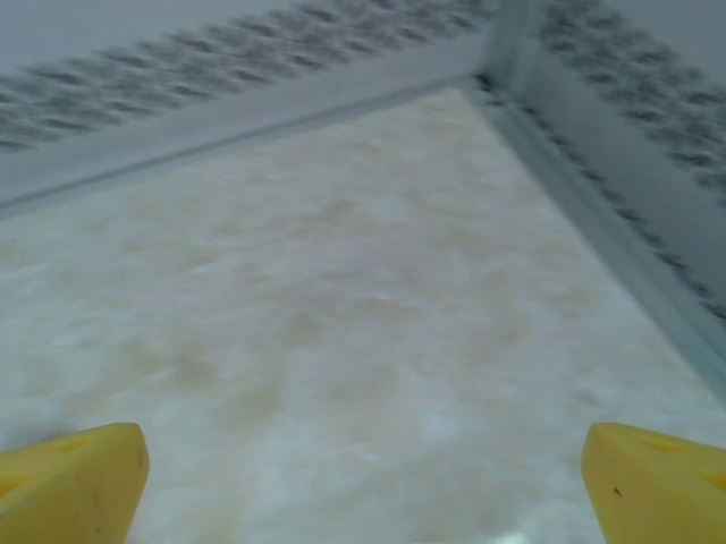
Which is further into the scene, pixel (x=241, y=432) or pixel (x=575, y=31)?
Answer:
pixel (x=575, y=31)
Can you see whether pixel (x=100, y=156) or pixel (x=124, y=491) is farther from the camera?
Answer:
pixel (x=100, y=156)
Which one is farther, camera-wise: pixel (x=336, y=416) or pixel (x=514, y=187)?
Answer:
pixel (x=514, y=187)
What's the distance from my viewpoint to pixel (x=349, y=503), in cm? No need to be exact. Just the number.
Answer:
28
